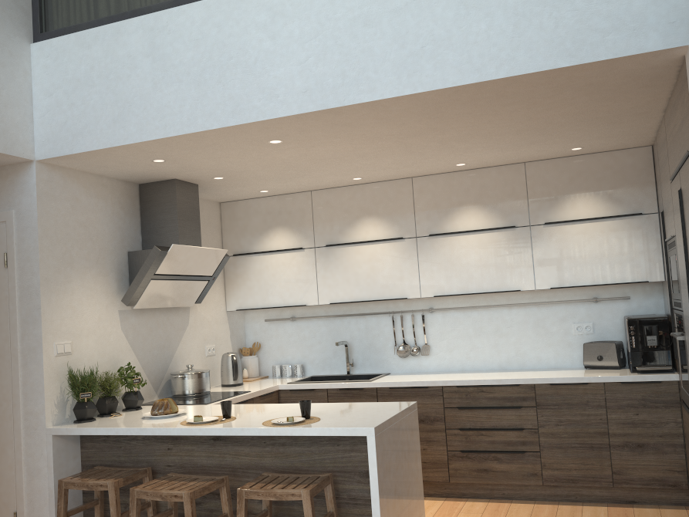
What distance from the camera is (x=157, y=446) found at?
12.8ft

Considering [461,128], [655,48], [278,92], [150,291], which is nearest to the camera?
[655,48]

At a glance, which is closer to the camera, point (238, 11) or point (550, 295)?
point (238, 11)

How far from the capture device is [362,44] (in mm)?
3320

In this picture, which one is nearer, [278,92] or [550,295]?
[278,92]

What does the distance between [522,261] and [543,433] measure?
123cm

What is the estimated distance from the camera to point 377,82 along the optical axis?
328cm

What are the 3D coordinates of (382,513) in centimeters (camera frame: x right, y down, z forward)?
(18, 120, 322)

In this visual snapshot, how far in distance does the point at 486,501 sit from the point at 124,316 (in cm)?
281

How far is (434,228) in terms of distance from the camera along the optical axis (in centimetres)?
528

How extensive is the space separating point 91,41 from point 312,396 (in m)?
2.94

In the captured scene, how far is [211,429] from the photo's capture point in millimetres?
3520

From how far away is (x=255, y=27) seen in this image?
3.53 m

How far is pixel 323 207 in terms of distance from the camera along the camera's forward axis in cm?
561

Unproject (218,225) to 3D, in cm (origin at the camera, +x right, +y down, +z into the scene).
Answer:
(-109, -28, 590)

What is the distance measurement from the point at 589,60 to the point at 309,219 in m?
3.06

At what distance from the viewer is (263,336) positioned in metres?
6.11

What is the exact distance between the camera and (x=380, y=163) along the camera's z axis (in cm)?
478

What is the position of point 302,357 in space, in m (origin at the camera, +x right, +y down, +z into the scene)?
(-0.36, 0.87, 5.97)

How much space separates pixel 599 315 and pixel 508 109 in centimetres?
221

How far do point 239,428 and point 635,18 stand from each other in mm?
2630

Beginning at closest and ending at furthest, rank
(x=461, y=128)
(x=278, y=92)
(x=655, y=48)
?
(x=655, y=48), (x=278, y=92), (x=461, y=128)

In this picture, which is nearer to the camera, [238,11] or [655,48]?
[655,48]
